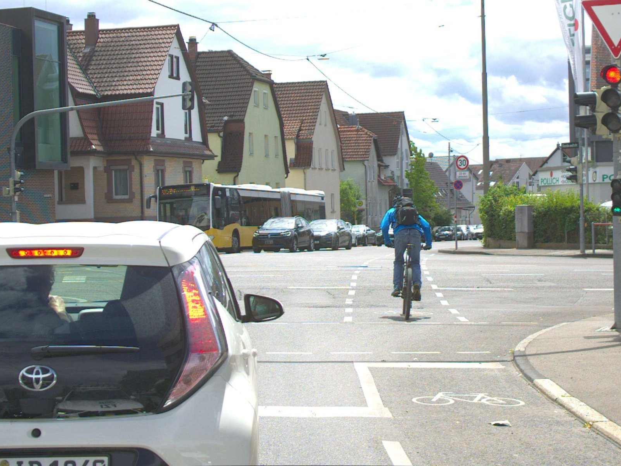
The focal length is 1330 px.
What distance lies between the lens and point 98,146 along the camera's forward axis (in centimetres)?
6077

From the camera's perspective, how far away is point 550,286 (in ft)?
89.5

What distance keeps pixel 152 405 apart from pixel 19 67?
4728cm

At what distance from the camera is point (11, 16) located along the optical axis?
5180cm

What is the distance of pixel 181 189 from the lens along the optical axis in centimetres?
5418

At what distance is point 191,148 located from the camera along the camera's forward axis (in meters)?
65.1

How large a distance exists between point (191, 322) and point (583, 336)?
37.1 ft

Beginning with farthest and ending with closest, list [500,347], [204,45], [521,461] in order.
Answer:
[204,45]
[500,347]
[521,461]

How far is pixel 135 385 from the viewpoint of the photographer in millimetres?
4907

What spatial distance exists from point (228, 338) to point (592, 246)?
40104 millimetres

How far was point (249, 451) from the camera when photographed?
15.9ft

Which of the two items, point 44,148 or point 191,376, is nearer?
point 191,376

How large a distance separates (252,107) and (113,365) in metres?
71.6

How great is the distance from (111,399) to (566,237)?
1726 inches

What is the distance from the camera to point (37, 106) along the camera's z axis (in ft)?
170

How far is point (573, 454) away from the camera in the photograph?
343 inches

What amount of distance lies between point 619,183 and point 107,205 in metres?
23.8

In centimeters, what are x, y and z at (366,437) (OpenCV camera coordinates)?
(38, 138, 903)

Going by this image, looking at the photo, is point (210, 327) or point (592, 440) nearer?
point (210, 327)

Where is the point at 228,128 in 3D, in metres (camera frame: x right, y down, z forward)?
(-4.66, -5.84, 75.04)

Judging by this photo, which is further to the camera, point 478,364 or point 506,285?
point 506,285

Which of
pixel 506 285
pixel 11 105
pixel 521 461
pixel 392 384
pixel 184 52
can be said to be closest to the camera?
pixel 521 461

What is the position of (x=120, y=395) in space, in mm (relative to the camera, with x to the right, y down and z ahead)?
(-688, 582, 4807)
